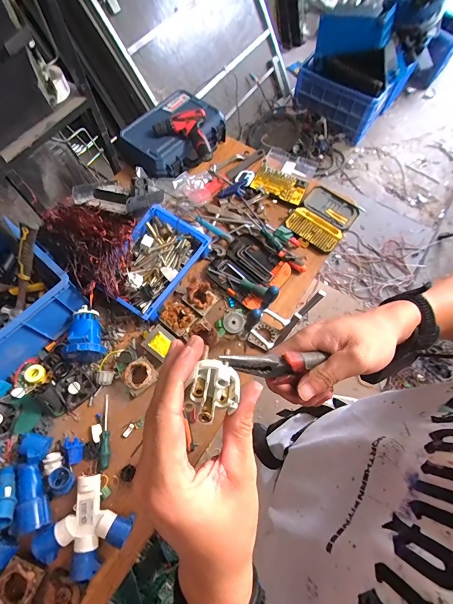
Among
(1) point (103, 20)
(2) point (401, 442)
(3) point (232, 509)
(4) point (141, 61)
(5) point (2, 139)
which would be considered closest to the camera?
(3) point (232, 509)

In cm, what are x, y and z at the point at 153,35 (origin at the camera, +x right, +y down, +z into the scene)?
(-39.8, -145.8, 165.0)

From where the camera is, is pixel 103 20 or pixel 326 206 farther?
pixel 103 20

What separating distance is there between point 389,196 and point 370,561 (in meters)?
2.652

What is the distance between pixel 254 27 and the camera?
7.202ft

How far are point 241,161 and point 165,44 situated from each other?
3.823 feet

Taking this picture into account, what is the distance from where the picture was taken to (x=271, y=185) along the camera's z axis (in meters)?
1.112

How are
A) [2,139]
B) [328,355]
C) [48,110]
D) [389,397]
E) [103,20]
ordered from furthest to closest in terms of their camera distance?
[103,20], [48,110], [2,139], [389,397], [328,355]

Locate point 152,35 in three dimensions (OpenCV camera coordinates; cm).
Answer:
(-40.3, -144.6, 163.6)

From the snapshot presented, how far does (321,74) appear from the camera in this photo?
2262 millimetres

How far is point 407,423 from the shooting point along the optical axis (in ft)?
1.061

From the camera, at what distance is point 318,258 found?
3.295ft

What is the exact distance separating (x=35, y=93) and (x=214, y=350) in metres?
0.947

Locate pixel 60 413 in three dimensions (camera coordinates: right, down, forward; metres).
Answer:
(-0.433, 0.293, 0.789)

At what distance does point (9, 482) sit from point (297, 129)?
255.9 centimetres

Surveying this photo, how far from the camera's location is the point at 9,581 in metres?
0.632

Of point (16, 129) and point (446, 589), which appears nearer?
point (446, 589)

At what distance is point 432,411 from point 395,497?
0.105 metres

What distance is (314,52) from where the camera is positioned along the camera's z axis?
2.164m

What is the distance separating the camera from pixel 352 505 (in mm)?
302

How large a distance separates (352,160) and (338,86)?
53.4 cm

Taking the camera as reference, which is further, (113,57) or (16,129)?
(113,57)

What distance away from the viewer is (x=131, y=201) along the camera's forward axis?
0.868m
